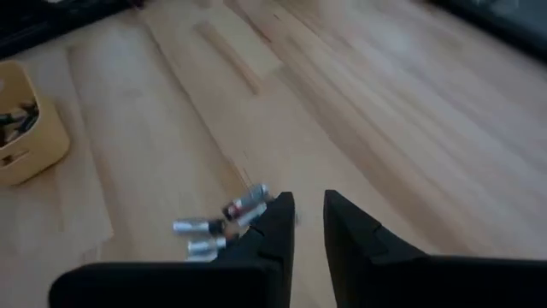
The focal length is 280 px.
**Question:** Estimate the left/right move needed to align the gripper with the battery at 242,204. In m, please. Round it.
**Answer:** 0.04 m to the left

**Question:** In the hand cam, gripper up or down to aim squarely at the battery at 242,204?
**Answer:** down

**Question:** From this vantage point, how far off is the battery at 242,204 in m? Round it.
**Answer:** 0.28 m

